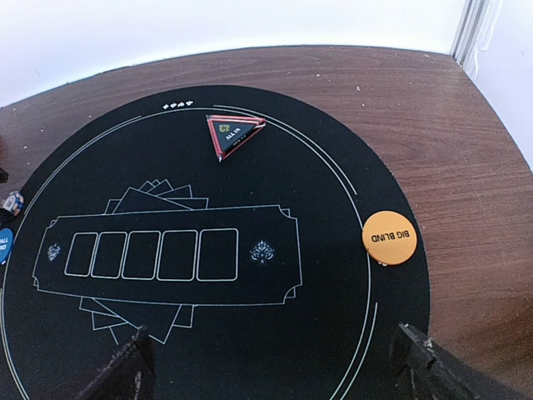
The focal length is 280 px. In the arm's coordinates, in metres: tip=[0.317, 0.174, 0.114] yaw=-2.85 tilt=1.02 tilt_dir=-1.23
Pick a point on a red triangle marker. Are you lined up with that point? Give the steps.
Red triangle marker: at (230, 132)
Going straight down, the gripper lands at: (286, 358)
Gap right in the picture ≈ -0.051 m
Gap up in the picture ≈ 0.215 m
Picture right, in the arm's axes = (cos(yaw), sin(yaw)) = (cos(-2.85), sin(-2.85)) = (-0.958, -0.287)
Picture up, in the arm's axes = (-sin(yaw), cos(yaw)) = (0.287, -0.958)
Move = gap right · picture right + gap up · picture up = -0.051 · (-0.958, -0.287) + 0.215 · (0.287, -0.958) = (0.111, -0.191) m
New position = tip + move = (0.317, 0.174) + (0.111, -0.191) = (0.428, -0.017) m
Distance to move = √(0.111² + (-0.191)²) = 0.221 m
Lined up (within 0.02 m)? 0.221 ≥ 0.02, so no
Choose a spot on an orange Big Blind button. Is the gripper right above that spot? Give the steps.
Orange Big Blind button: at (389, 235)
Going straight down, the gripper lands at: (286, 358)
Gap right in the picture ≈ 0.088 m
Gap up in the picture ≈ 0.091 m
Picture right, in the arm's axes = (cos(yaw), sin(yaw)) = (cos(-2.85), sin(-2.85)) = (-0.958, -0.287)
Picture up, in the arm's axes = (-sin(yaw), cos(yaw)) = (0.287, -0.958)
Move = gap right · picture right + gap up · picture up = 0.088 · (-0.958, -0.287) + 0.091 · (0.287, -0.958) = (-0.058, -0.112) m
New position = tip + move = (0.317, 0.174) + (-0.058, -0.112) = (0.259, 0.062) m
Distance to move = √((-0.058)² + (-0.112)²) = 0.126 m
Lined up (within 0.02 m)? 0.126 ≥ 0.02, so no
